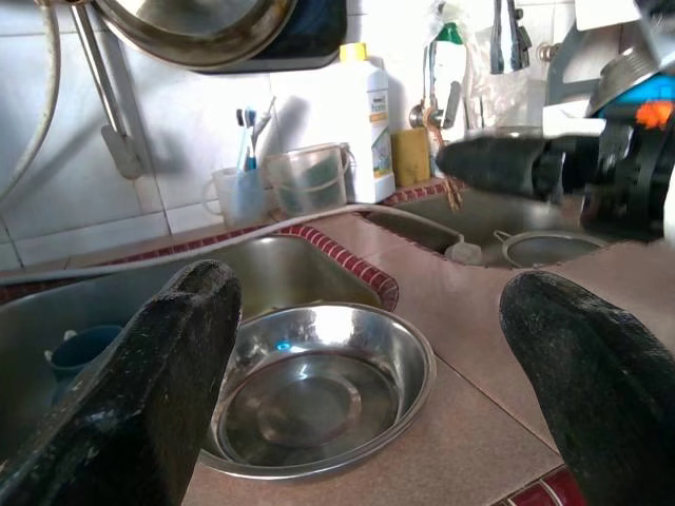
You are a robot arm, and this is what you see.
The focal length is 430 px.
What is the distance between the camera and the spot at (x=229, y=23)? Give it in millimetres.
524
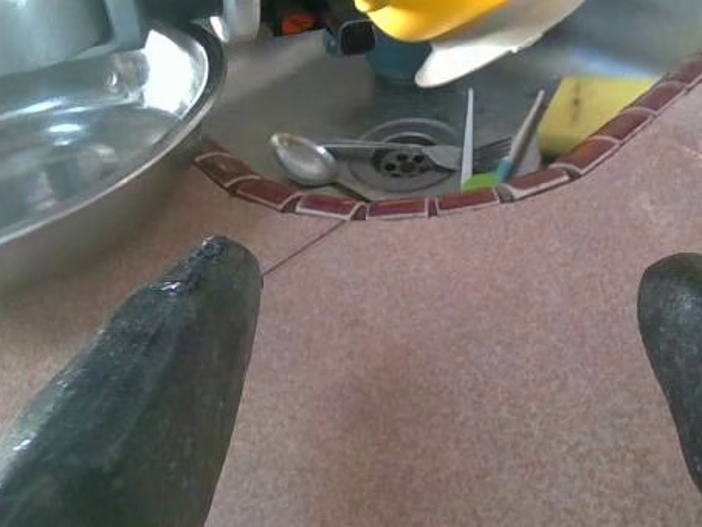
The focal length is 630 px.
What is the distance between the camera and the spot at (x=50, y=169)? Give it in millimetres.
209
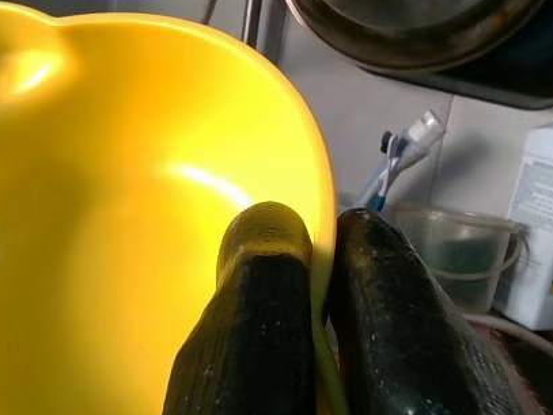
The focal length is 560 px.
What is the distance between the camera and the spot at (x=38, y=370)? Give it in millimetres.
143
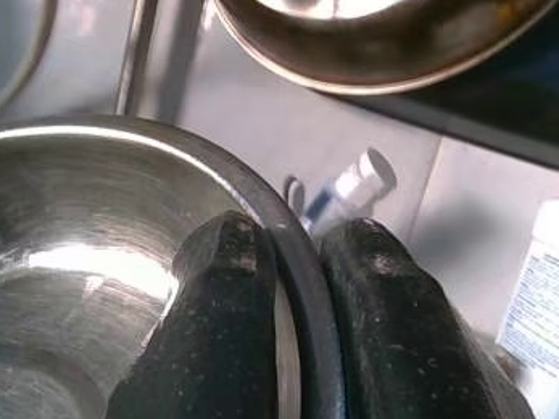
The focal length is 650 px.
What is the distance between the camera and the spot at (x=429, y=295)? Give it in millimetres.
76
